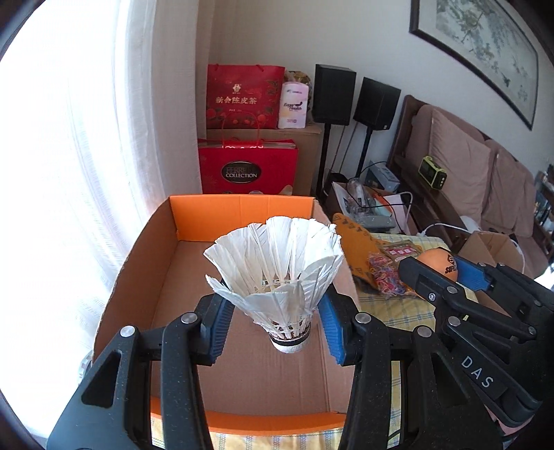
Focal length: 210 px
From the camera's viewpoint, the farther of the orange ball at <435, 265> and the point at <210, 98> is the point at <210, 98>.
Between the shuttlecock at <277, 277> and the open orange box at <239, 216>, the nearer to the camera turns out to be the shuttlecock.
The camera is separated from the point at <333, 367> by 19.4 cm.
